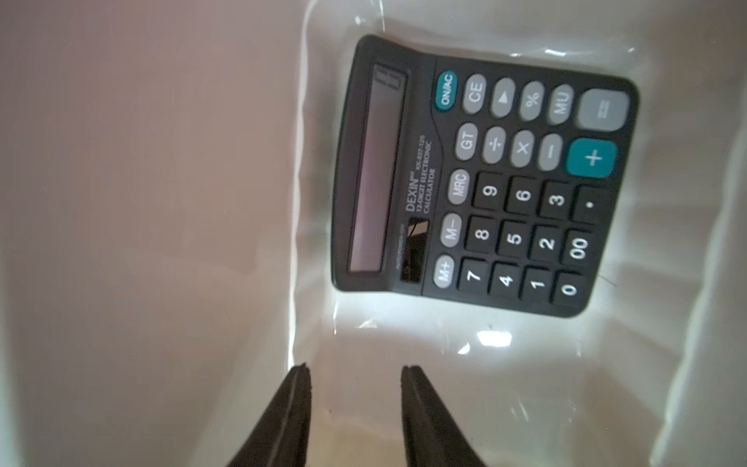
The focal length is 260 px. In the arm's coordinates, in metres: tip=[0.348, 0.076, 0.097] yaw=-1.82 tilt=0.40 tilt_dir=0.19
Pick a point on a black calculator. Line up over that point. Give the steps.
Black calculator: at (485, 178)
Spot straight below the gripper: (385, 297)
Gap right in the image: about 0.054 m
Gap up in the image: about 0.073 m
Image right, in the arm's axes = (cos(yaw), sin(yaw)) = (cos(-1.82), sin(-1.82)) = (-0.247, -0.969)
Image up, in the arm's axes = (-sin(yaw), cos(yaw)) = (0.969, -0.247)
Move = gap right * image right + gap up * image up = 0.054 * (-0.247, -0.969) + 0.073 * (0.969, -0.247) = (0.057, -0.070) m
New position = tip + move = (0.348, 0.076) + (0.057, -0.070) = (0.405, 0.006) m
Distance to move = sqrt(0.057^2 + (-0.070)^2) = 0.090 m
Lined up already (within 0.02 m)? 0.090 >= 0.02, so no
